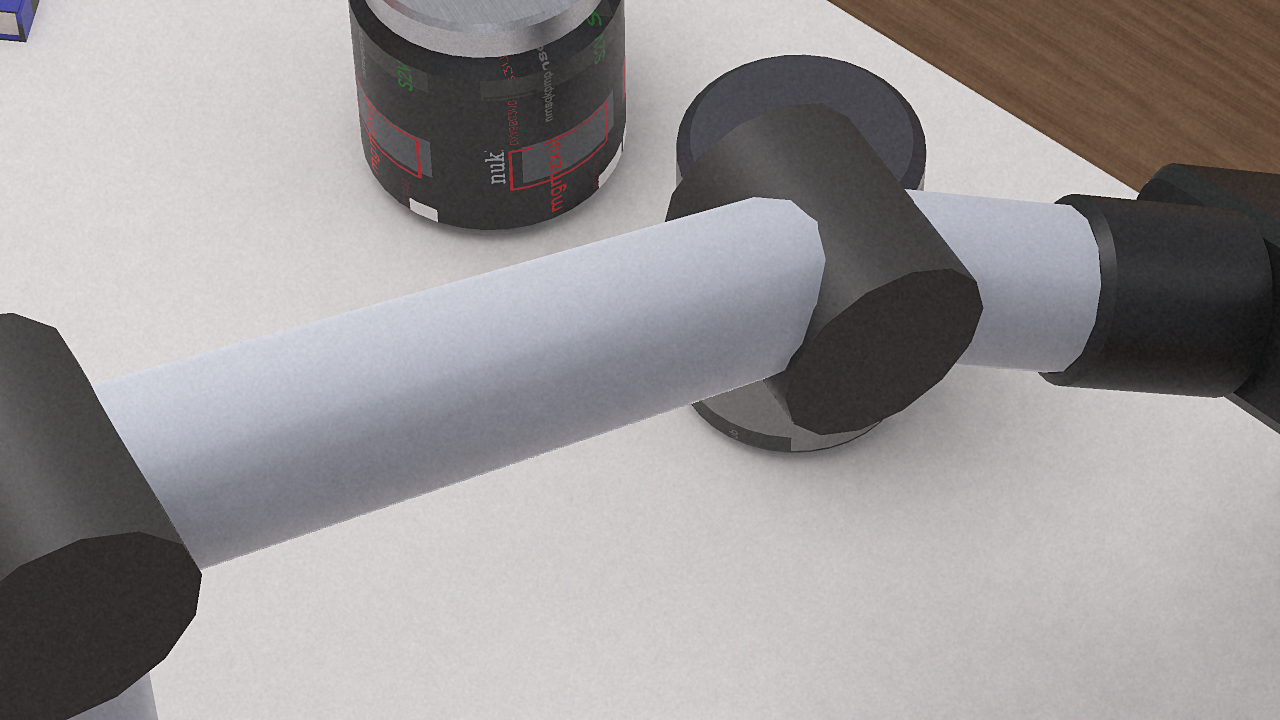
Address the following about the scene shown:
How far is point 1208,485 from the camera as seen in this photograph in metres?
1.184

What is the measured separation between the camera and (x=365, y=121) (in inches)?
48.79

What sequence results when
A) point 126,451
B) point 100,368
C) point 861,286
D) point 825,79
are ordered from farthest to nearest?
point 100,368 > point 825,79 > point 861,286 > point 126,451

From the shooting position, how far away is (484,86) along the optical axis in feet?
3.890

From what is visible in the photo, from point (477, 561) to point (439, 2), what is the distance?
17.2 centimetres

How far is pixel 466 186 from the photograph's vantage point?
1.224 meters

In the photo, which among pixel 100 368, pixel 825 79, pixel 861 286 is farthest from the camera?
pixel 100 368

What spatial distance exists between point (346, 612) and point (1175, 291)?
11.54 inches

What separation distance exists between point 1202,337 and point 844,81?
0.582ft

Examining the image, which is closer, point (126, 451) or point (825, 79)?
point (126, 451)

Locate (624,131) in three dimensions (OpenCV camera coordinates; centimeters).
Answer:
(-0.5, -7.5, 125.9)

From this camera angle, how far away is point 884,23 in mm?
2308

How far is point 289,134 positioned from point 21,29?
10.2 cm

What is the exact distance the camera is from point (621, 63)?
4.026 feet

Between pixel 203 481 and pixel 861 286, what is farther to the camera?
pixel 861 286

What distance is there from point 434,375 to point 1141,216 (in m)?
0.241

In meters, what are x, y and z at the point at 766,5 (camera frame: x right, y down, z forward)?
(0.043, -0.122, 1.309)

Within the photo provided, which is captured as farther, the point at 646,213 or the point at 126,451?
the point at 646,213

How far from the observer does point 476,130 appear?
1202mm

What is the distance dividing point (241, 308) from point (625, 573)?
162mm

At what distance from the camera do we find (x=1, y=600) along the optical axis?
75.0 cm

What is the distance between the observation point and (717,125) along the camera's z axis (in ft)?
3.705

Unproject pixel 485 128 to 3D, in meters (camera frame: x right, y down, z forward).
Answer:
(-0.049, -0.073, 1.201)
